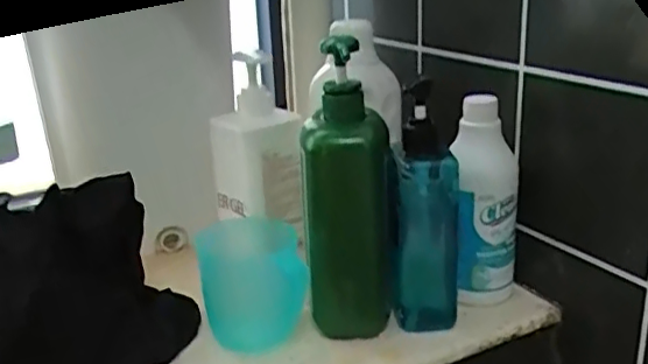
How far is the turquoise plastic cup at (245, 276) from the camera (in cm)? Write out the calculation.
Edges: (251, 216), (251, 352)
Actual size: about 12.3 cm
Size in pixels = 352 - 216 = 136 px
Focal length: about 680 px
Depth = focal length * actual size / size in pixels = 680 * 12.3 / 136 = 61.5 cm
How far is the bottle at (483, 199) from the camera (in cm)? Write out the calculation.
Edges: (480, 93), (491, 304)
Actual size: about 19.2 cm
Size in pixels = sqrt((491 - 480)^2 + (304 - 93)^2) = 211 px
Depth = focal length * actual size / size in pixels = 680 * 19.2 / 211 = 61.9 cm
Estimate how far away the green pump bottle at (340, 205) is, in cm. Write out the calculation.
Edges: (338, 34), (355, 338)
Actual size: about 25.9 cm
Size in pixels = sqrt((355 - 338)^2 + (338 - 34)^2) = 304 px
Depth = focal length * actual size / size in pixels = 680 * 25.9 / 304 = 57.9 cm
